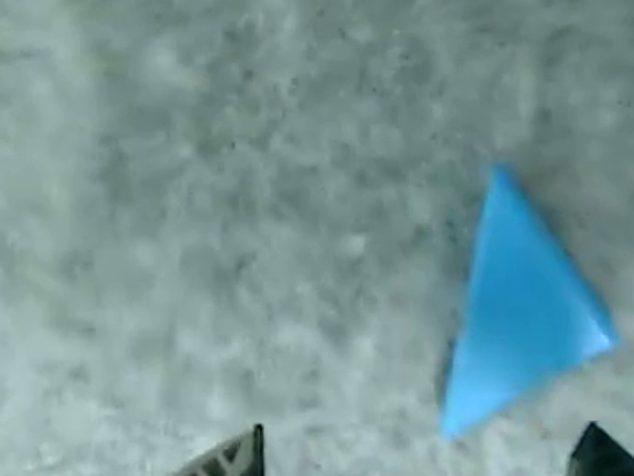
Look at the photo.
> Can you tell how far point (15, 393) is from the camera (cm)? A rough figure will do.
15 cm
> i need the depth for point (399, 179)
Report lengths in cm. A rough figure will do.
13 cm
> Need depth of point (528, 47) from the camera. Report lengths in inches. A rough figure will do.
5 in
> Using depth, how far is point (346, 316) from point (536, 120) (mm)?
44 mm
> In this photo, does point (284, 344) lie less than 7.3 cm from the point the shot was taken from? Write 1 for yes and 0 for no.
0
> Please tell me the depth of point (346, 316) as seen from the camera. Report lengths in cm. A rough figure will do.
14 cm
